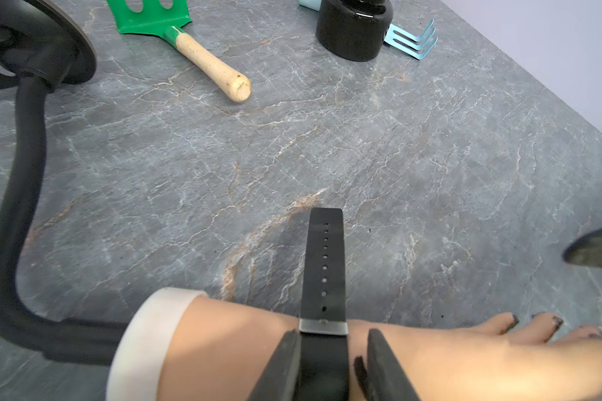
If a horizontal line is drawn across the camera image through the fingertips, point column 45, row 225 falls above it.
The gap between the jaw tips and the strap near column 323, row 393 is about 1.9 centimetres.
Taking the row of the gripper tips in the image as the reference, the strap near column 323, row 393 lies below it.
